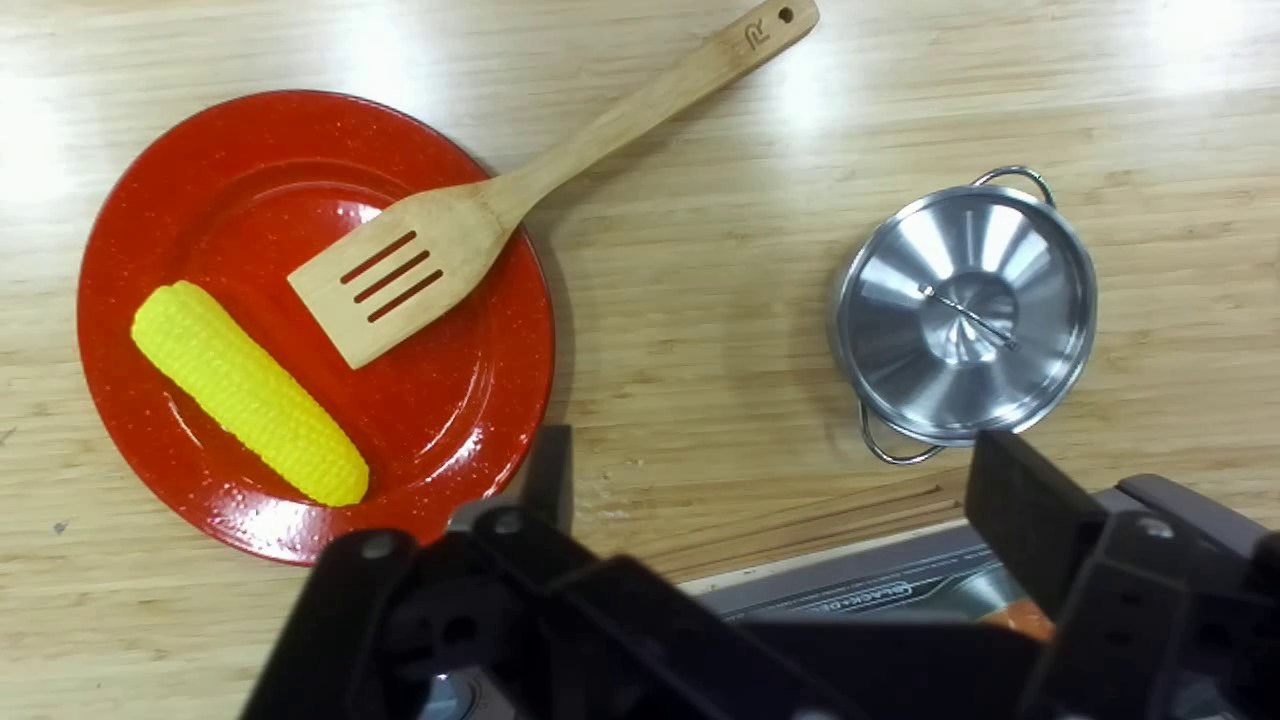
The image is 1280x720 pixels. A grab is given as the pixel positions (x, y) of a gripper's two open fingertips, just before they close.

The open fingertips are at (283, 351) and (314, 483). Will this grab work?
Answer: No

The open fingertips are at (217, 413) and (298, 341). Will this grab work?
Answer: Yes

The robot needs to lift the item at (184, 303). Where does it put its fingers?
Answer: [[247, 452], [334, 363]]

